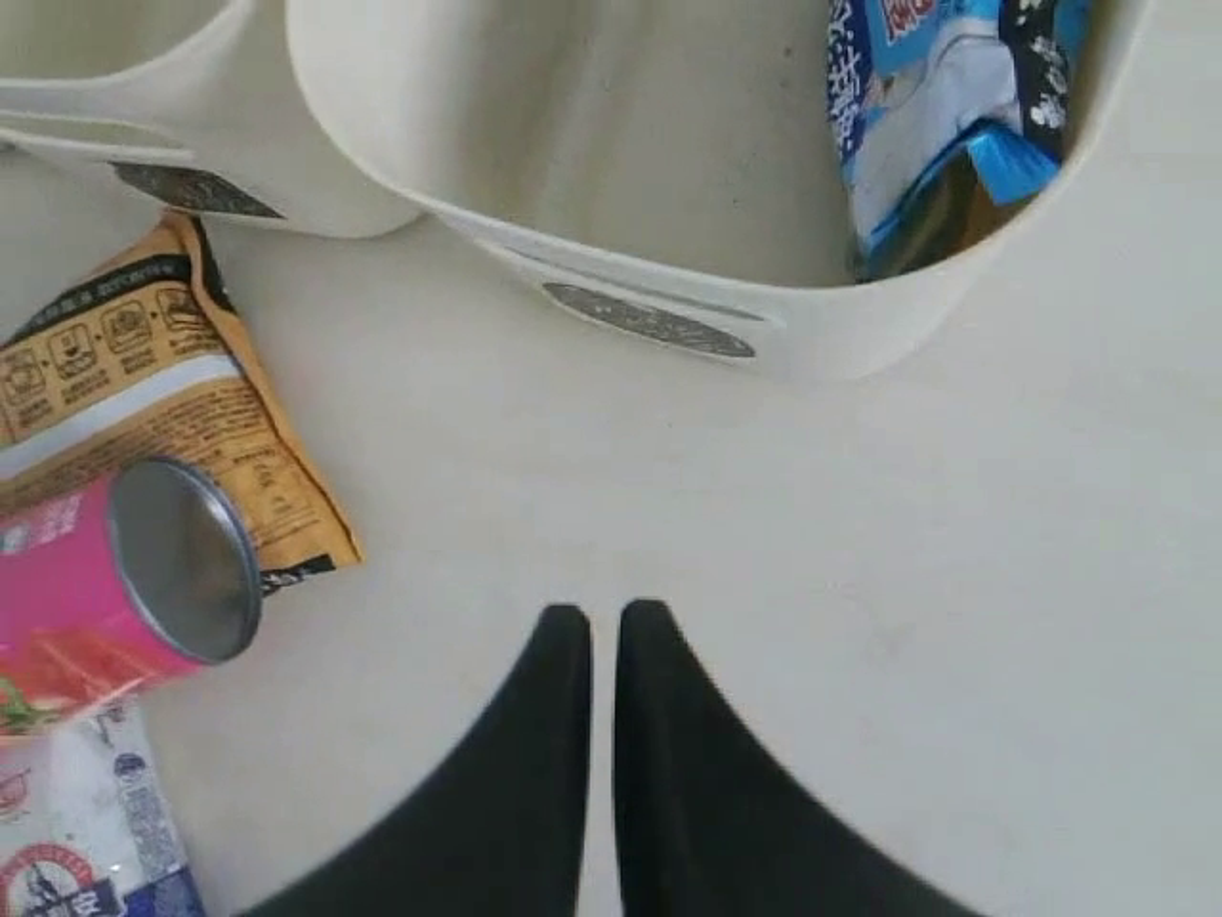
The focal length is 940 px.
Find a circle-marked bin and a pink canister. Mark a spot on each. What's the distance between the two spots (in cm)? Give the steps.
Circle-marked bin: pixel (172, 104), depth ~ 24.8 cm
Pink canister: pixel (128, 574), depth ~ 27.0 cm
Offset in the image plane ~ 12.8 cm
Depth offset = 27.0 - 24.8 = 2.2 cm
Distance = sqrt(offset in the image plane**2 + depth offset**2) = sqrt(12.8**2 + 2.2**2) = 13.0 cm
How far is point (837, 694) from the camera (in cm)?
31.0
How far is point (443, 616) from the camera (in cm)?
34.7
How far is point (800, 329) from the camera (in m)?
0.226
